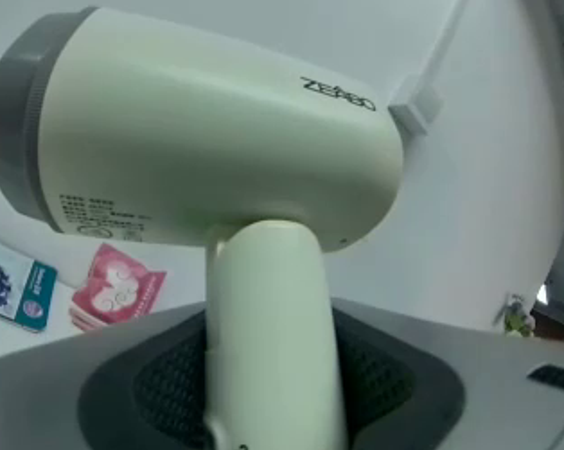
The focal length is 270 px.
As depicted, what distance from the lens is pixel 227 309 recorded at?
85 millimetres

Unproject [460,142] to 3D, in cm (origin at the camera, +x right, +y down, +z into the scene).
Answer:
(43.2, -18.0, 57.0)

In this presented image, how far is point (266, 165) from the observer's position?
3.20 inches

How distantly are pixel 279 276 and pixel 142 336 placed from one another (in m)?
0.045

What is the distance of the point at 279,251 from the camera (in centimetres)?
9.0

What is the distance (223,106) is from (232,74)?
12 mm

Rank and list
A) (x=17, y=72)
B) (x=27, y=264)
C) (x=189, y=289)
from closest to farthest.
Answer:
(x=17, y=72), (x=27, y=264), (x=189, y=289)

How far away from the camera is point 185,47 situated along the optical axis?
67 millimetres

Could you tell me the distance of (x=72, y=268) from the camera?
31.5cm

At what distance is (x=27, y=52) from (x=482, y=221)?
94.6 cm

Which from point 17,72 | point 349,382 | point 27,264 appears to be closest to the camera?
point 17,72

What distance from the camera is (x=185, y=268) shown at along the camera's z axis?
0.386 meters

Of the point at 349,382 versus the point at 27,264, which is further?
the point at 27,264

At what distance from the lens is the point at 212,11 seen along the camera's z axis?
0.915 ft

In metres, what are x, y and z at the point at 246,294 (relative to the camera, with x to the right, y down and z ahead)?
(-0.011, 0.022, 0.085)

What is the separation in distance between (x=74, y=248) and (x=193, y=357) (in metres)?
0.333

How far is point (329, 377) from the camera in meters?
0.083

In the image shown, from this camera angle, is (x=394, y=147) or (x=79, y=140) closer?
(x=79, y=140)

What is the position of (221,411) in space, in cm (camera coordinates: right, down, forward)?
(-1.7, 5.7, 7.5)

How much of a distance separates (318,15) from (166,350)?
1.486 ft

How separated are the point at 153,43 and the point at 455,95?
0.674 m

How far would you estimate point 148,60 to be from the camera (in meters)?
0.062
